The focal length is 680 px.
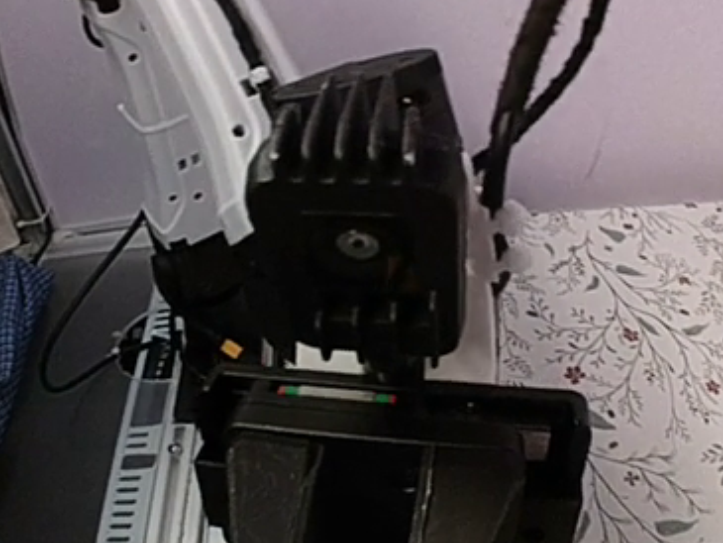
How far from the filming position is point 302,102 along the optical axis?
0.109 meters

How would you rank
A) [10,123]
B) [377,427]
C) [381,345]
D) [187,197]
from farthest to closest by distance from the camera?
1. [10,123]
2. [187,197]
3. [377,427]
4. [381,345]

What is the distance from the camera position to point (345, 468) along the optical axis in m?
0.150

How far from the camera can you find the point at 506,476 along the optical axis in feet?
0.450

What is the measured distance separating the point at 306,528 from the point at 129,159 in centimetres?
66.5

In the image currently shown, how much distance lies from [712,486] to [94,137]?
69.1 cm

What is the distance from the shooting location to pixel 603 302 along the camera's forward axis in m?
0.617

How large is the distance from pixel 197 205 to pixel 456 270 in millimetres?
369

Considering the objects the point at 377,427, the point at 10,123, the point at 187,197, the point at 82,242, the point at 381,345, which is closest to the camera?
the point at 381,345

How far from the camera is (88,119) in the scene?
0.686 metres

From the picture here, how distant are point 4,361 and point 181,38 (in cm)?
39.7

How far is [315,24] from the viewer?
2.132ft

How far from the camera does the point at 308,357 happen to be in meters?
0.181

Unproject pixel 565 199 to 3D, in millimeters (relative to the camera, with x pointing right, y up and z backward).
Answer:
(250, 89, -800)

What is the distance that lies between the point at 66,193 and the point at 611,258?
613mm

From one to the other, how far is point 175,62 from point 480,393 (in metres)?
0.209

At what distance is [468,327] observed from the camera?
6.44 inches

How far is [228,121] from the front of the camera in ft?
0.928

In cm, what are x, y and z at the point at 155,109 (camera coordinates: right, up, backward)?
(-13.0, 10.5, -41.1)

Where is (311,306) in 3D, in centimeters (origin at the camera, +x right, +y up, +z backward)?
(-0.9, -0.7, -12.7)

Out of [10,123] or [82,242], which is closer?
[10,123]

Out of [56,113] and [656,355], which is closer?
[656,355]

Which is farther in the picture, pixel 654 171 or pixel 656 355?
pixel 654 171
